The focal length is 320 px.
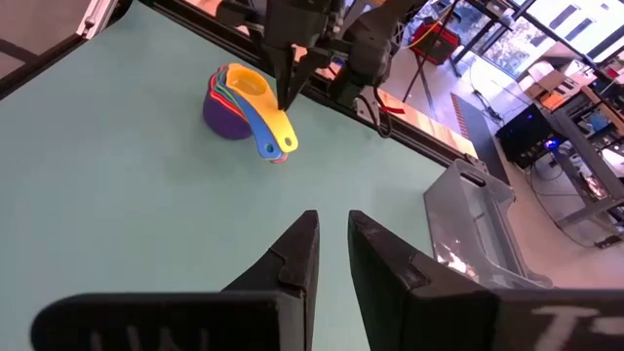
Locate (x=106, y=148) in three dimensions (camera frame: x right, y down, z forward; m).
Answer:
(-0.210, -0.025, 0.325)

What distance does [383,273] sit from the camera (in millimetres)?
74

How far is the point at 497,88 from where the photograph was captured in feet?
12.905

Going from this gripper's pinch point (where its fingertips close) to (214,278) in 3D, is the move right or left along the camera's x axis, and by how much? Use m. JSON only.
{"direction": "left", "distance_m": 0.100}

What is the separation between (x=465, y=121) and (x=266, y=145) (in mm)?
3060

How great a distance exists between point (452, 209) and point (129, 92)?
46.6cm

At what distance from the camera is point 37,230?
0.254m

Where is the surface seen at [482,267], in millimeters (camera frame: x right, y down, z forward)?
(222, 122, 405)

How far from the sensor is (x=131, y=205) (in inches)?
11.90

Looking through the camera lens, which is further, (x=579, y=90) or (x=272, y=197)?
(x=579, y=90)

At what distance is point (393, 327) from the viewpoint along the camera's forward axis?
2.74 inches

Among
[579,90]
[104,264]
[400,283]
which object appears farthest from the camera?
[579,90]

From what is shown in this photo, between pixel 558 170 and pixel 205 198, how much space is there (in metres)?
3.635

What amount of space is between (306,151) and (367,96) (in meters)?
0.206

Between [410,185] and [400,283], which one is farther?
[410,185]

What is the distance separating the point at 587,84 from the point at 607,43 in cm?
124.4

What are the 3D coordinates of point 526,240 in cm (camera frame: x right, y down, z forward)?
(152.3, 47.5, 220.0)

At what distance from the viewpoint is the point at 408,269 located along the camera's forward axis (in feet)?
0.221

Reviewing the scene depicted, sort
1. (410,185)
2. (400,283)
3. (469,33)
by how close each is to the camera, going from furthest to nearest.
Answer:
(469,33) → (410,185) → (400,283)

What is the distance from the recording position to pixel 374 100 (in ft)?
2.007

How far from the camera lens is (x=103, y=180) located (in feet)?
0.996

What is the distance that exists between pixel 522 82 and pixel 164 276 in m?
5.297

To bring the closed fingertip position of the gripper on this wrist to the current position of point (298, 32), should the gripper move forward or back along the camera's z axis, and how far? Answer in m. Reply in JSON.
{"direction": "forward", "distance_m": 0.164}

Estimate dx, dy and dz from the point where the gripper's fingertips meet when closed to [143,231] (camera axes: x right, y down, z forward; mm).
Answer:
(-165, 36, 184)

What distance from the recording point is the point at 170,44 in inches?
18.37

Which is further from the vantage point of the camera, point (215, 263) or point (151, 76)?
point (151, 76)

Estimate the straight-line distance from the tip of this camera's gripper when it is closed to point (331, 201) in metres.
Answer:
0.326
